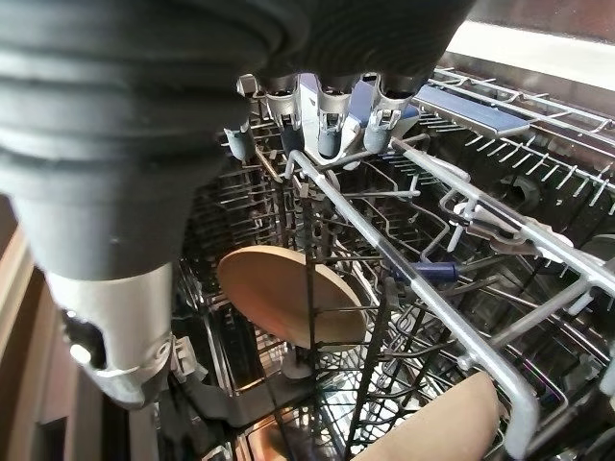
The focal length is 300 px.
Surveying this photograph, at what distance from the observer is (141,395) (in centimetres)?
9.6

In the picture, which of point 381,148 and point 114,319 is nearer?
point 114,319

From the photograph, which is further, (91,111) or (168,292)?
(168,292)

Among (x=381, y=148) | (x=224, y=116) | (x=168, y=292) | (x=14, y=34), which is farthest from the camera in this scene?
(x=381, y=148)

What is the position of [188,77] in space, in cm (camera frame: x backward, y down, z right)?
(-5.0, -2.8, -1.7)

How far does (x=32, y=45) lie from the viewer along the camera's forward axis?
40 mm

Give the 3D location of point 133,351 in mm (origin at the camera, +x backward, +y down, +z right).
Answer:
(-84, 29, -44)

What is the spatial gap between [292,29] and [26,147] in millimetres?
53

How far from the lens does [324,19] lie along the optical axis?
0.06m

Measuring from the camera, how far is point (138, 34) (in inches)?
1.65

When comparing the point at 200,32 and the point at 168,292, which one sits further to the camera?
the point at 168,292

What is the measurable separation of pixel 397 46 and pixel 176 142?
0.06 metres

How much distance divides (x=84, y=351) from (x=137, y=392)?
2.4 cm

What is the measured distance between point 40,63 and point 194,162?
0.03 m

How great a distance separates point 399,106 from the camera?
0.13 meters

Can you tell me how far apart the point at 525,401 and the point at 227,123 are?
0.541ft

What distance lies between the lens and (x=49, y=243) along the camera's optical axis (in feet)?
0.20

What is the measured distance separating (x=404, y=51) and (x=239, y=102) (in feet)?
0.15

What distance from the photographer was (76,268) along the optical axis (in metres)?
0.07

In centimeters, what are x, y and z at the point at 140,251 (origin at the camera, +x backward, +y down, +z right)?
(-6.6, 0.1, -3.3)

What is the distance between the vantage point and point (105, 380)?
8.7 centimetres

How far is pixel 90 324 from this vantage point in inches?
2.93

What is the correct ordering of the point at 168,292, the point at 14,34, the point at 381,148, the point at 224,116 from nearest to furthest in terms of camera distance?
the point at 14,34
the point at 224,116
the point at 168,292
the point at 381,148
